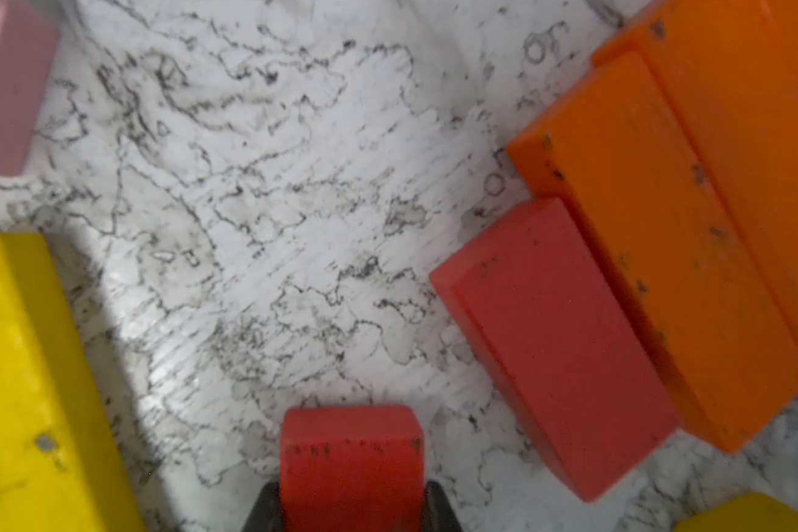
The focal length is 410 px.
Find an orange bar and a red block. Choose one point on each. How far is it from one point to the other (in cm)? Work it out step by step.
Orange bar: pixel (605, 153), depth ≈ 8.7 cm
Red block: pixel (523, 288), depth ≈ 8.6 cm
Gap in the image plane ≈ 3.2 cm
Depth gap = 8.7 - 8.6 = 0.1 cm
Distance = √(gap in the image plane² + depth gap²) = √(3.2² + 0.1²) = 3.2 cm
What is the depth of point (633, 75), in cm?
8.6
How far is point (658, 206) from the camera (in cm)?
9.0
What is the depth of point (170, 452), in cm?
9.3
